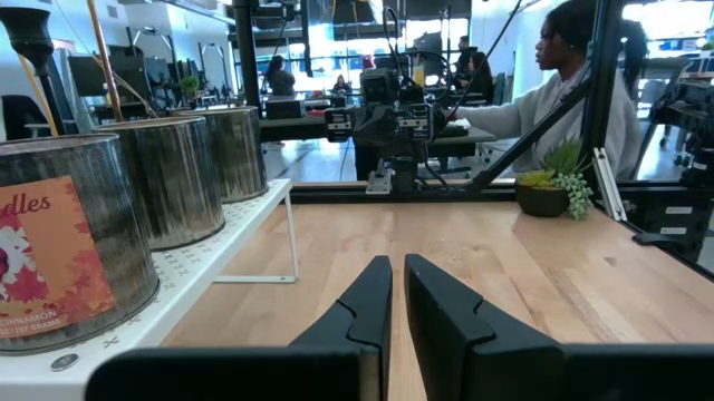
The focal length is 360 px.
1. Distance the end effector must still advance to come level with the metal candle jar at 167,146?
A) 24 centimeters B) 39 centimeters C) 15 centimeters
C
2. What forward advance puts the fingertips level with the bare metal tin at 234,126?
A) 25 centimeters B) 10 centimeters C) 6 centimeters D) 15 centimeters
A
3. How far do I shift left or right to line up with the metal candle jar at 167,146?
A) 14 centimeters to the left B) 14 centimeters to the right
A
4. up or down, tool frame, gripper line to the metal candle jar at 167,146, how far
1 centimeter up
5. Operator question: is the bare metal tin at 234,126 on the right of the gripper?
A) Yes B) No
B
